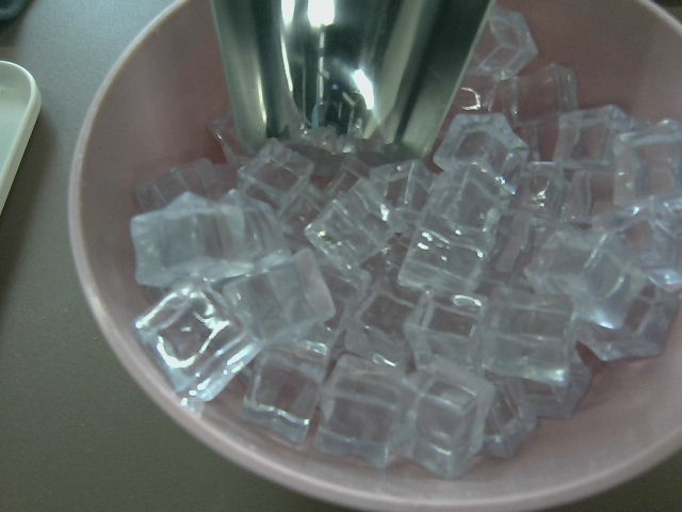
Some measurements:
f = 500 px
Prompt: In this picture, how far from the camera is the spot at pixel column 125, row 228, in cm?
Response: 15.6

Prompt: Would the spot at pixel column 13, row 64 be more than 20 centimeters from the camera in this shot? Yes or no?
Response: Yes.

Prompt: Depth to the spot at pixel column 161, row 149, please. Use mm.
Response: 179

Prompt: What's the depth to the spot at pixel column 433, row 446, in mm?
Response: 144

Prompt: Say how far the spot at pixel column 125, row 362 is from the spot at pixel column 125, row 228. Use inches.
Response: 2.3

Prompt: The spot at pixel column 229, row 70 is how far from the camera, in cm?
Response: 16.4

